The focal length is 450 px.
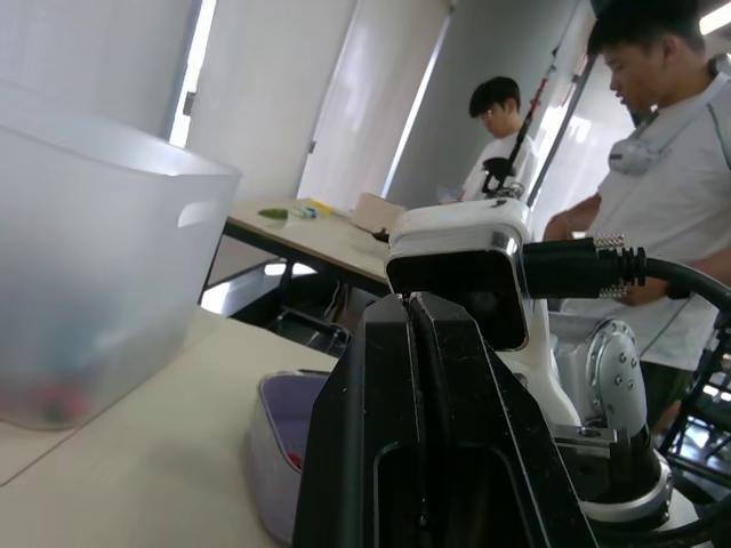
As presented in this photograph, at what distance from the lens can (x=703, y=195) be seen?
904 millimetres

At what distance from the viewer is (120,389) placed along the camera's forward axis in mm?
415

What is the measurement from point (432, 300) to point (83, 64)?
1041mm

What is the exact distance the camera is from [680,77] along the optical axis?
923mm

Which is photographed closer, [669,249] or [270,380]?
[270,380]

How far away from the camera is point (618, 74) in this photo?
96.0 cm

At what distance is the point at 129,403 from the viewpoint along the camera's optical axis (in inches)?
16.70

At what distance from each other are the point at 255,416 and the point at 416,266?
0.28 metres

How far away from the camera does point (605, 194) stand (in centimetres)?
102.1

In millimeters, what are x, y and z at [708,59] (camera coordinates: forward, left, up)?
(914, -705, 441)

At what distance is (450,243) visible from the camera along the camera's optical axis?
0.14 m

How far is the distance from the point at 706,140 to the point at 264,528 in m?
1.06

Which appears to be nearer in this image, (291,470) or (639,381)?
(639,381)

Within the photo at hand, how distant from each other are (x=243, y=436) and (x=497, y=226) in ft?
1.23

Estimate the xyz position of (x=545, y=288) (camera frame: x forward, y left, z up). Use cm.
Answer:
(13.7, -5.5, -0.4)

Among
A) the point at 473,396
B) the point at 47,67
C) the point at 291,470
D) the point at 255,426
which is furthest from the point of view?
the point at 47,67

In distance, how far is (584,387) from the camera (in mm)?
236

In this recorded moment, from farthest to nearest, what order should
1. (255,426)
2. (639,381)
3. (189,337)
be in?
(189,337), (255,426), (639,381)

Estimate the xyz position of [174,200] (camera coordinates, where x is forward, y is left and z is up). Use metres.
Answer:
(0.375, 0.161, 0.062)

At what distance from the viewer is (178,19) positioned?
3.589ft

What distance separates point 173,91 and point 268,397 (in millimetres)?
1048

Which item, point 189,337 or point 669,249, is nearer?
point 189,337

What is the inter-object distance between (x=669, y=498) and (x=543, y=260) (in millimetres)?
226
